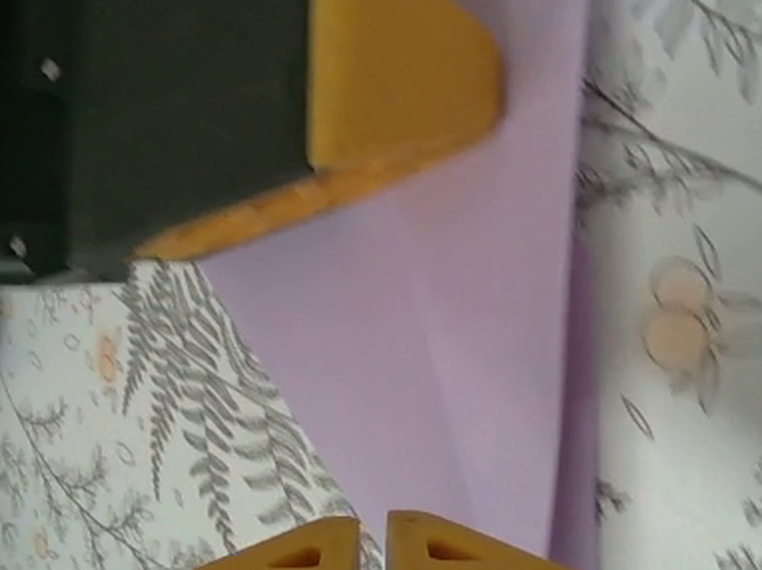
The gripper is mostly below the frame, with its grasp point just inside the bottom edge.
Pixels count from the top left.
would 4.1 inches of forward travel leave the gripper short of the layered lilac paper at [403, 317]
Return a boolean.
Answer:
False
